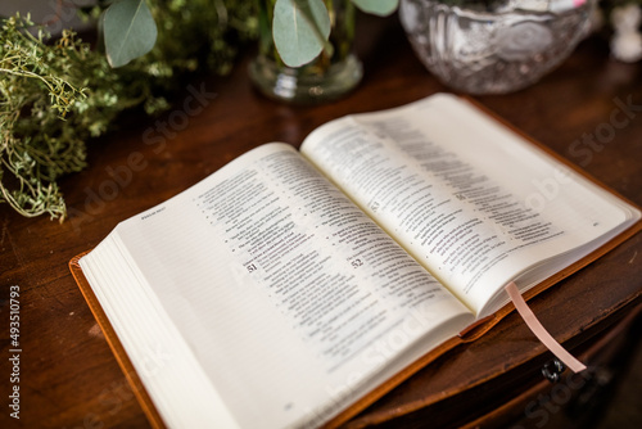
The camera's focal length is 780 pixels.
<question>Roughly how long would you say the bible page seen at column 466, row 194 is? (Unit: centimeters) Reply in plain English.</question>
<answer>Around 21.7 centimetres long.</answer>
<question>Would a ruler show the pink ribbon bookmark as wider than 2 centimetres? (Y/N)</question>
<answer>N</answer>
<question>I'd like to know the width of the bible page seen at column 466, row 194. (Unit: centimeters) Reply in plain English.</question>
<answer>roughly 11.8 centimetres</answer>
